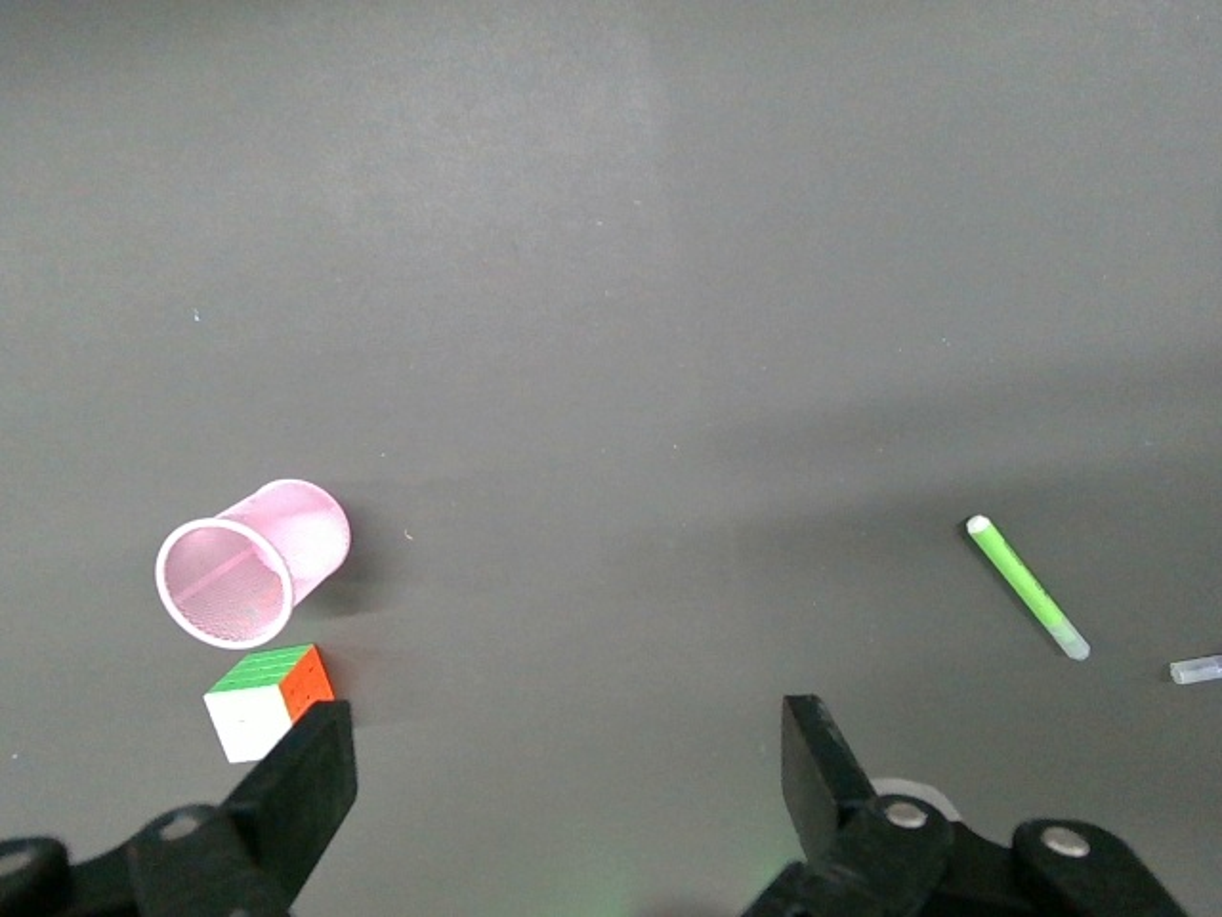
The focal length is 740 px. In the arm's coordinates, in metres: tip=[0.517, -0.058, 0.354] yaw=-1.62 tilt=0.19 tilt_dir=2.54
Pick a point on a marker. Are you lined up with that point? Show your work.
Marker: pixel (982, 530)
Where the gripper would land: (653, 428)
Error right in the picture ~ 0.224 m
Error up in the picture ~ -0.069 m
Picture right, in the arm's axes = (cos(yaw), sin(yaw)) = (cos(-1.62), sin(-1.62)) = (-0.049, -0.999)
Picture up, in the arm's axes = (-sin(yaw), cos(yaw)) = (0.999, -0.049)
Move = error right * picture right + error up * picture up = 0.224 * (-0.049, -0.999) + (-0.069) * (0.999, -0.049) = (-0.080, -0.220) m
Target = tip + move = (0.517, -0.058) + (-0.080, -0.220) = (0.437, -0.278) m
Length of the move = sqrt((-0.080)**2 + (-0.220)**2) = 0.234 m
Lined up (within 0.02 m)? 0.234 >= 0.02, so no
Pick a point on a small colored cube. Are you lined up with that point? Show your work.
Small colored cube: pixel (273, 686)
Where the gripper would land: (653, 428)
Error right in the picture ~ -0.270 m
Error up in the picture ~ -0.176 m
Picture right, in the arm's axes = (cos(yaw), sin(yaw)) = (cos(-1.62), sin(-1.62)) = (-0.049, -0.999)
Picture up, in the arm's axes = (-sin(yaw), cos(yaw)) = (0.999, -0.049)
Move = error right * picture right + error up * picture up = -0.270 * (-0.049, -0.999) + (-0.176) * (0.999, -0.049) = (-0.163, 0.278) m
Target = tip + move = (0.517, -0.058) + (-0.163, 0.278) = (0.354, 0.220) m
Length of the move = sqrt((-0.163)**2 + 0.278**2) = 0.322 m
Lined up (within 0.02 m)? 0.322 >= 0.02, so no
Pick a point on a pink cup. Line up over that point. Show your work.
Pink cup: pixel (235, 572)
Where the gripper would land: (653, 428)
Error right in the picture ~ -0.296 m
Error up in the picture ~ -0.095 m
Picture right, in the arm's axes = (cos(yaw), sin(yaw)) = (cos(-1.62), sin(-1.62)) = (-0.049, -0.999)
Picture up, in the arm's axes = (-sin(yaw), cos(yaw)) = (0.999, -0.049)
Move = error right * picture right + error up * picture up = -0.296 * (-0.049, -0.999) + (-0.095) * (0.999, -0.049) = (-0.080, 0.300) m
Target = tip + move = (0.517, -0.058) + (-0.080, 0.300) = (0.437, 0.242) m
Length of the move = sqrt((-0.080)**2 + 0.300**2) = 0.310 m
Lined up before the move (within 0.02 m)? 0.310 >= 0.02, so no
